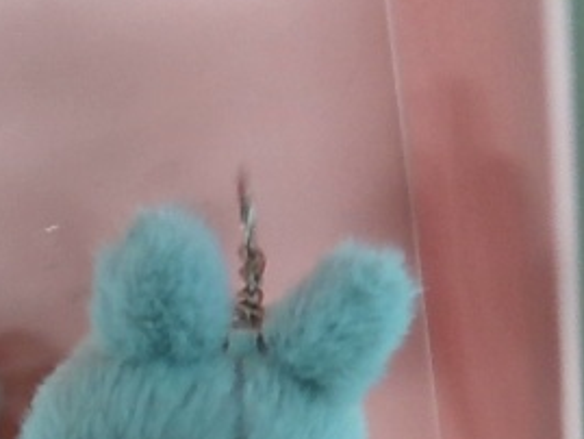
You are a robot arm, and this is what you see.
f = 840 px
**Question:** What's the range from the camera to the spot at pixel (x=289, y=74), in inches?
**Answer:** About 9.5 inches.

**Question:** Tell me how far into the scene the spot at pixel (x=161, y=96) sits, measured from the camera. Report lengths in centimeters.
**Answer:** The spot at pixel (x=161, y=96) sits about 24.0 centimeters away.

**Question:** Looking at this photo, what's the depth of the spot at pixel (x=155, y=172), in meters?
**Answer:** About 0.248 meters from the camera.

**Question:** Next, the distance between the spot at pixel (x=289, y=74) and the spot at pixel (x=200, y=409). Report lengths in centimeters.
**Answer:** About 13.4 centimeters apart.

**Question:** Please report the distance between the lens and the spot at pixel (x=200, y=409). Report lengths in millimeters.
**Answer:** 129 millimeters from the camera.

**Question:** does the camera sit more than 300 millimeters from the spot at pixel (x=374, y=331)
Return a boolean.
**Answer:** false

